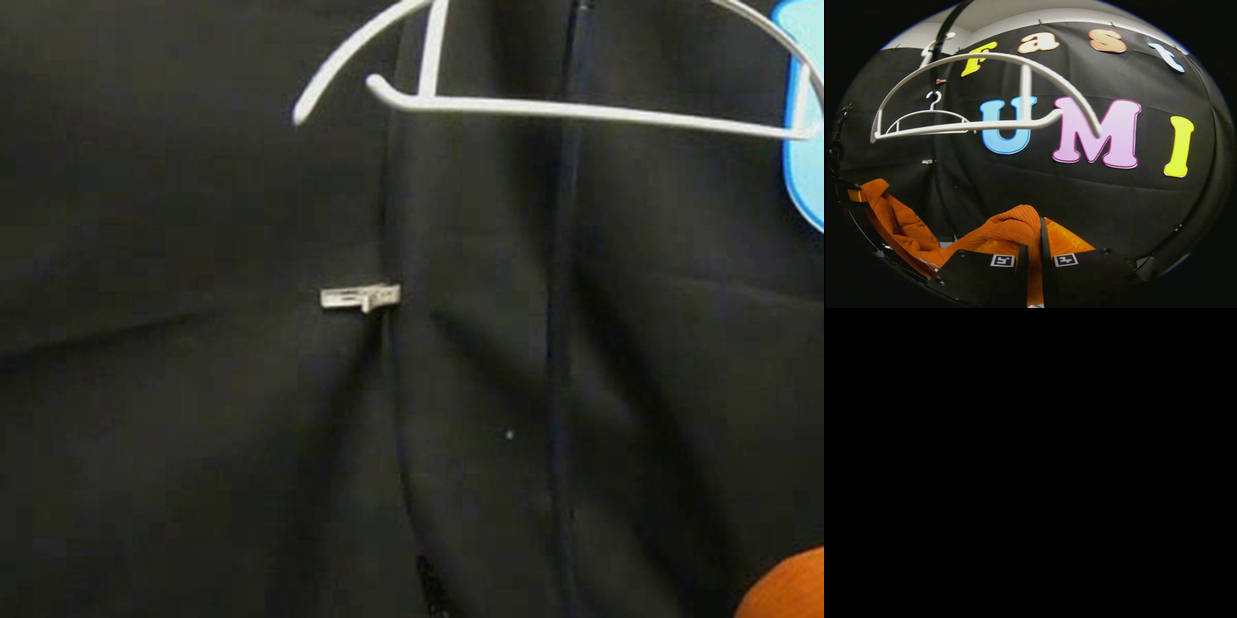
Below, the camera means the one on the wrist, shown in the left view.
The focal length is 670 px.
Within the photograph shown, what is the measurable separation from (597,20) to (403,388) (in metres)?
0.60

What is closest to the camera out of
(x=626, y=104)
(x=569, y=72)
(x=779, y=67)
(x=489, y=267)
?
(x=569, y=72)

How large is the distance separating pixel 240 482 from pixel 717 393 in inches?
24.76

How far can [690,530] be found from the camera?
2.585 ft

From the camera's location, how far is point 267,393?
84.6 cm

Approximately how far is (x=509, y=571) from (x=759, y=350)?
0.56 metres

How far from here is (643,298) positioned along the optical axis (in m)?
0.75

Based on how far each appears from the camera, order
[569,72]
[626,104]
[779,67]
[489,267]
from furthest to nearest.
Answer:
[489,267] → [626,104] → [779,67] → [569,72]

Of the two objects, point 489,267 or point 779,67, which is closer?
point 779,67

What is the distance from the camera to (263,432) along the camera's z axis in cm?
85.0

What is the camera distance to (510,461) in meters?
0.93

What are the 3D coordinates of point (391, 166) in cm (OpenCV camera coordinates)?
(-4.0, -21.4, 89.9)

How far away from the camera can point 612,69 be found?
2.378ft

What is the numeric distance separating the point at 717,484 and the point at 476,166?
0.57 m

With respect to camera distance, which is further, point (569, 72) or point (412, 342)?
point (412, 342)

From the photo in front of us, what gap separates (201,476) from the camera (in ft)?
2.67

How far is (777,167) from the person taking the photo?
1.960 ft

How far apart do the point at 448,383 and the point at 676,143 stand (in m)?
0.48

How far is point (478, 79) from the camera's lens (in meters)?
0.87

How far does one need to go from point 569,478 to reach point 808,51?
528 mm

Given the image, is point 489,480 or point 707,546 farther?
point 489,480

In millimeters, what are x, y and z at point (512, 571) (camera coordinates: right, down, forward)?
(125, 450, 944)

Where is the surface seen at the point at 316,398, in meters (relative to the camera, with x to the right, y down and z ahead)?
(-0.134, 0.127, 0.887)
